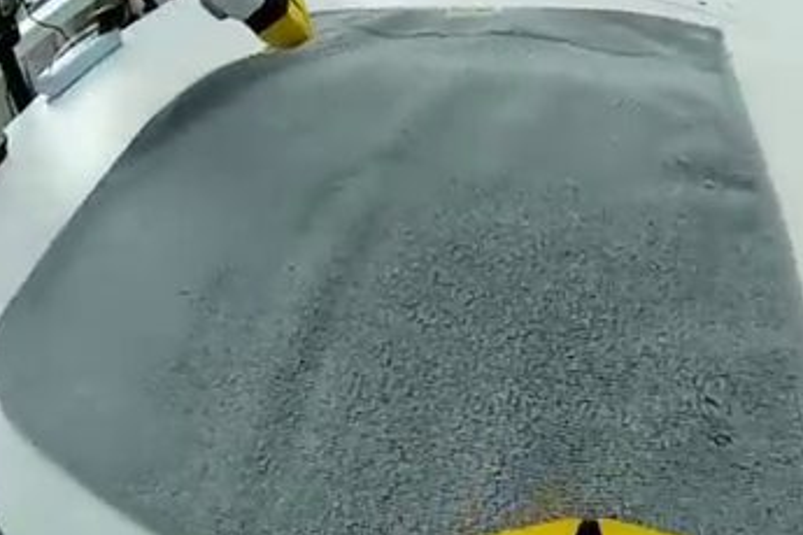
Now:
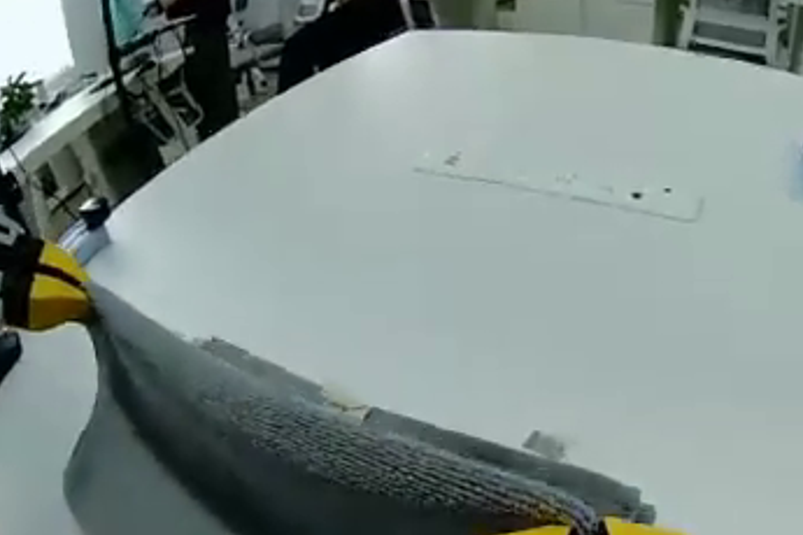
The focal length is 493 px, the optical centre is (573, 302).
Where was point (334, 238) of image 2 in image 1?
[395, 2]
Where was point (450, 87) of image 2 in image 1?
out of view
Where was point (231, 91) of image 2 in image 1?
out of view
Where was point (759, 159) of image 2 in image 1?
[801, 9]
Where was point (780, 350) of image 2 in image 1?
out of view
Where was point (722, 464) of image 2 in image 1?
out of view
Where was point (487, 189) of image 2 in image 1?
out of view
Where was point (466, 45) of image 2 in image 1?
out of view
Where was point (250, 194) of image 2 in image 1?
out of view
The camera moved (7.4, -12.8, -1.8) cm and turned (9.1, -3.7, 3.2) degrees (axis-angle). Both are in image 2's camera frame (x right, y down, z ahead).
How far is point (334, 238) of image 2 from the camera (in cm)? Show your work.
Match in image 1: (395, 2)
Lens distortion: too large to triangulate
Depth by eye ≈ 39.5 cm
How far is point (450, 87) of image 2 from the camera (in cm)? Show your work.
Match in image 1: out of view, so can't triangulate
Depth by eye ≈ 67.6 cm
